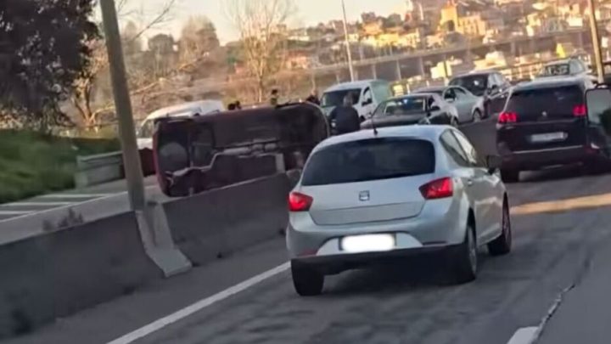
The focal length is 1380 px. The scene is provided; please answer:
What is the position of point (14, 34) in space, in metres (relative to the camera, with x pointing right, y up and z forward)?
(-6.42, 3.04, 30.58)

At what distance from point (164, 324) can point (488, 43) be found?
69791 mm

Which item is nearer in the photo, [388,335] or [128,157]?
[388,335]

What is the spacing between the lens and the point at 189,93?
205 feet

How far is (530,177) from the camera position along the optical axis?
2506cm

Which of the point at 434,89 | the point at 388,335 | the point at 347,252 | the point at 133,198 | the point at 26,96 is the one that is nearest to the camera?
the point at 388,335

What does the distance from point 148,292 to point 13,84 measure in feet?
59.7

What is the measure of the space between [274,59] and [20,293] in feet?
187

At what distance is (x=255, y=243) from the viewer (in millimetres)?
17500

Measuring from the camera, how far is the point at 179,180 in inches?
978

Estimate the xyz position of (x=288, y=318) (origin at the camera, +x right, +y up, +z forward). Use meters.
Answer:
(-0.14, -1.17, 11.13)

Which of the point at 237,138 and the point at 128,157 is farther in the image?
the point at 237,138

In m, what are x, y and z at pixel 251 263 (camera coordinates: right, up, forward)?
(-0.60, -1.02, 15.46)

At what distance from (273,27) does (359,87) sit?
80.1ft

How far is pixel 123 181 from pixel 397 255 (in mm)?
28973

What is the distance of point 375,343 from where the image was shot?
9547mm

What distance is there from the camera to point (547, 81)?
24062 mm

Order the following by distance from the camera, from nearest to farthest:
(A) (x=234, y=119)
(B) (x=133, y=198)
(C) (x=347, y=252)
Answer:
(C) (x=347, y=252) → (B) (x=133, y=198) → (A) (x=234, y=119)

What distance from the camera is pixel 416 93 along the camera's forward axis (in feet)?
137

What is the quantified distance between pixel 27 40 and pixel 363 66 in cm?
4438

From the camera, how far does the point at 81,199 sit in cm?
3519

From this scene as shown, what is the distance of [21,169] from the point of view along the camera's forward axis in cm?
3888

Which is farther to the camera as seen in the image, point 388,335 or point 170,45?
point 170,45
